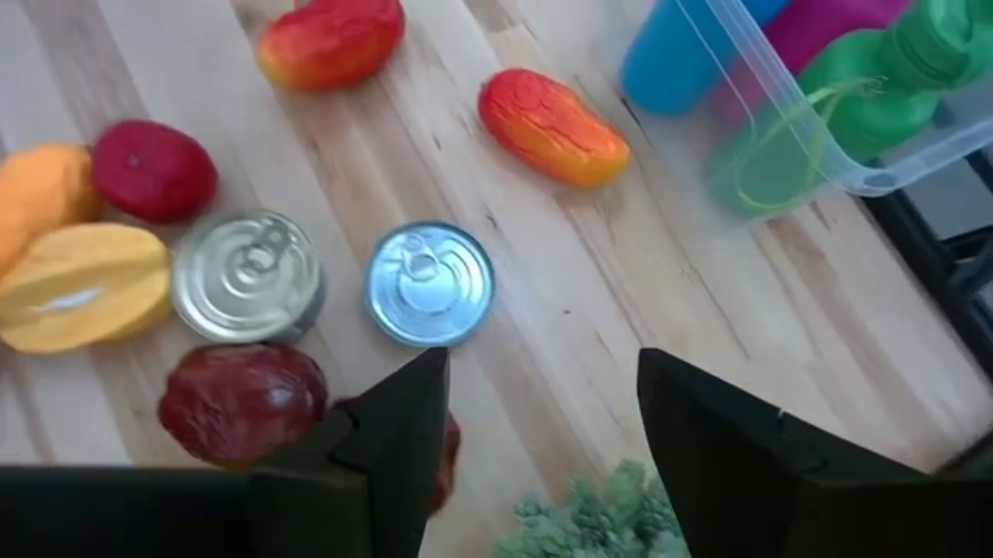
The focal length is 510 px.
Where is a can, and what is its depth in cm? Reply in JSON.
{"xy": [250, 289], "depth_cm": 30.8}
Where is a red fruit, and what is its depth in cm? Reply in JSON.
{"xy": [152, 165], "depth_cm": 30.5}
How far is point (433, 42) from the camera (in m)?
0.41
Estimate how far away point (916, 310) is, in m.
0.41
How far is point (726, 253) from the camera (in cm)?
40.2
